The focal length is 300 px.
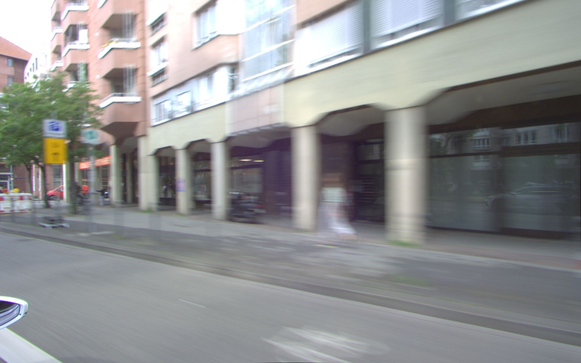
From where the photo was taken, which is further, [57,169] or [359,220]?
[57,169]

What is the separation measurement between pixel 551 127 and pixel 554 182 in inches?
78.2

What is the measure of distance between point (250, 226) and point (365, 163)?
487cm

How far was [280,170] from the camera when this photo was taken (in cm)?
1326

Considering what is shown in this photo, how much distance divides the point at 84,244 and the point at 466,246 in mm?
9655

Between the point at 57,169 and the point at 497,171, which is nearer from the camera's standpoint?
the point at 497,171

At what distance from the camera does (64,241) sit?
334 inches

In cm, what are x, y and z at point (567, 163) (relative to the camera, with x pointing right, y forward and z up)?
(669, 719, 54)

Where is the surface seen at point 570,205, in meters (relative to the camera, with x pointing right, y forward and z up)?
(6.75, 7.16, -0.44)

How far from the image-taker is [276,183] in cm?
1350

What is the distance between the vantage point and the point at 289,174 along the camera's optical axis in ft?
42.4

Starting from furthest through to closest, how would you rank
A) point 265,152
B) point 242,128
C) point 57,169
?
1. point 57,169
2. point 265,152
3. point 242,128

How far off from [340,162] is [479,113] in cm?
457

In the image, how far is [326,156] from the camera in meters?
11.6

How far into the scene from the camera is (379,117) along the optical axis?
9053 millimetres

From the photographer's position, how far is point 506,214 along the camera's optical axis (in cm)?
796

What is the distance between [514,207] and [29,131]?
20.3m

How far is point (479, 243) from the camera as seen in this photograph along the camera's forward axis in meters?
7.04

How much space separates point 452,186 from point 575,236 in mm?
2882

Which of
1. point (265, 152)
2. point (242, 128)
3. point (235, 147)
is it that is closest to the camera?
point (242, 128)

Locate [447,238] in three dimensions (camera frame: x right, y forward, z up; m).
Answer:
(4.15, 7.85, -1.31)

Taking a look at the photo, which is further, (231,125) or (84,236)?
(231,125)

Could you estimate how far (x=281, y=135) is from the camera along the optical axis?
11628mm
